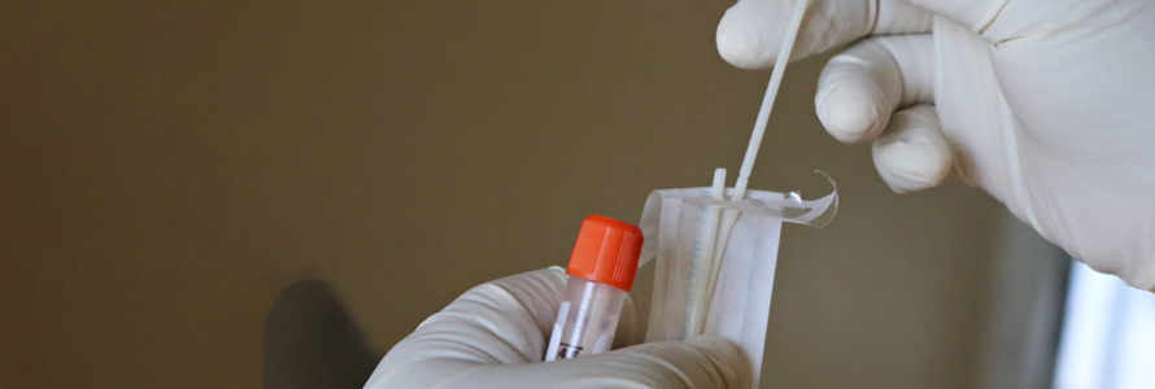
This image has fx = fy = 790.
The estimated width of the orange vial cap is 16 mm.
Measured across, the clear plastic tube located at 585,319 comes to 14 mm.
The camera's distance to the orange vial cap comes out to 173 mm.
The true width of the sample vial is 15 mm.
